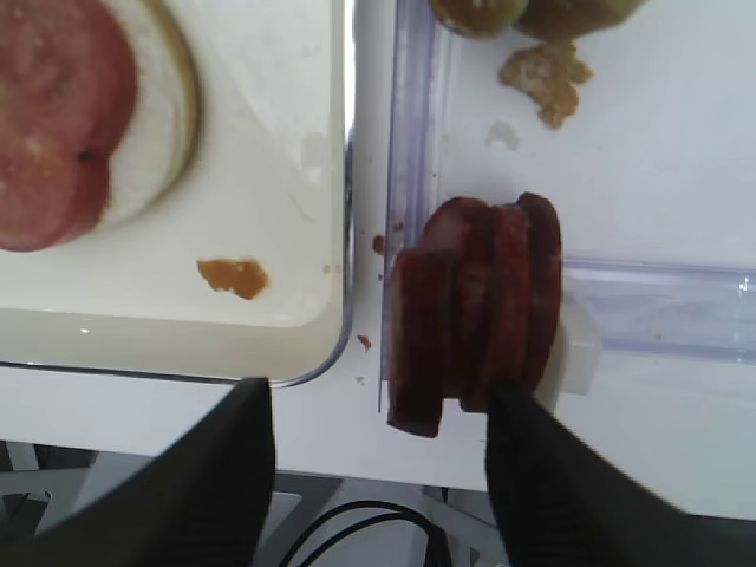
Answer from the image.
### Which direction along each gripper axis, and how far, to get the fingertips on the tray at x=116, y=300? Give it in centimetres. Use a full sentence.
The gripper should go 10.1 centimetres left, 2.0 centimetres down and 10.4 centimetres forward.

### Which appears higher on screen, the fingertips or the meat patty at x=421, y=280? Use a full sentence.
The meat patty at x=421, y=280 is higher in the photo.

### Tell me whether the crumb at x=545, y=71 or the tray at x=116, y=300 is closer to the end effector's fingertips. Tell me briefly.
The nearer one: the crumb.

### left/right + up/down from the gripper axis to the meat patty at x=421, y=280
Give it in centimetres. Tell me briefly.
Go 1.0 centimetres right and 2.1 centimetres up.

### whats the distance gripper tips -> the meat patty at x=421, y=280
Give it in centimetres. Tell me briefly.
The gap is 3.5 centimetres.

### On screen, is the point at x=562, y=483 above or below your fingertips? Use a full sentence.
In the 2D image, the point at x=562, y=483 is below the fingertips.

